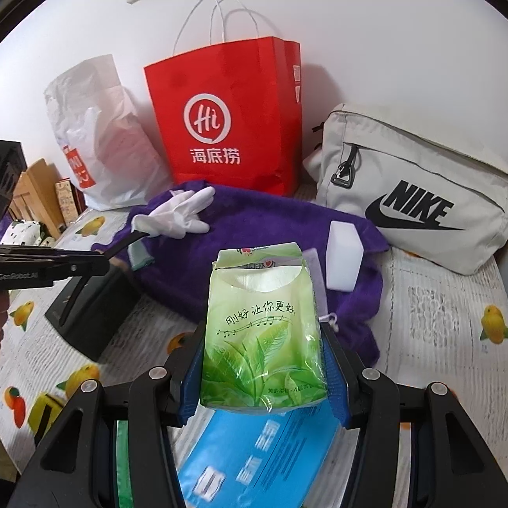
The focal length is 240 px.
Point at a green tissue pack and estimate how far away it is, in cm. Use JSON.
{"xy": [262, 364], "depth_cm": 9.2}
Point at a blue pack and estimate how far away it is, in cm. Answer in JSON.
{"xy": [247, 461], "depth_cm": 12.0}
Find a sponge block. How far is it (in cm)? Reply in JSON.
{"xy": [345, 249], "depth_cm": 22.9}
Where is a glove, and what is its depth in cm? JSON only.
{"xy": [176, 217], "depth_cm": 33.1}
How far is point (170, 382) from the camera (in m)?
0.071
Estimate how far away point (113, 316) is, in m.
0.246
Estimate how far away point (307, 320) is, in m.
0.103
